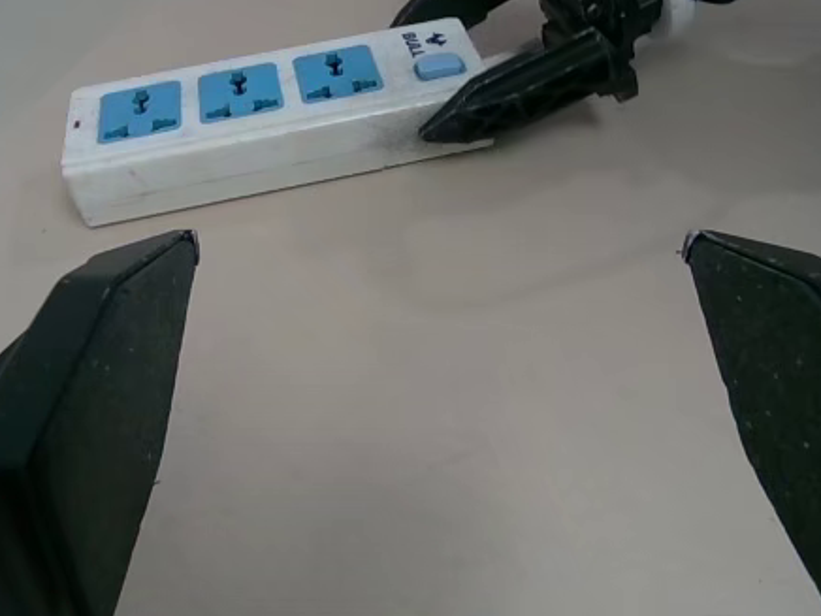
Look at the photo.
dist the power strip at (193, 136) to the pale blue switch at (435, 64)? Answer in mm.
roughly 102 millimeters
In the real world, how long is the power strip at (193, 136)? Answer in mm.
roughly 161 millimeters
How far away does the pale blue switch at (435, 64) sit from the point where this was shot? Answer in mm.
roughly 306 millimeters
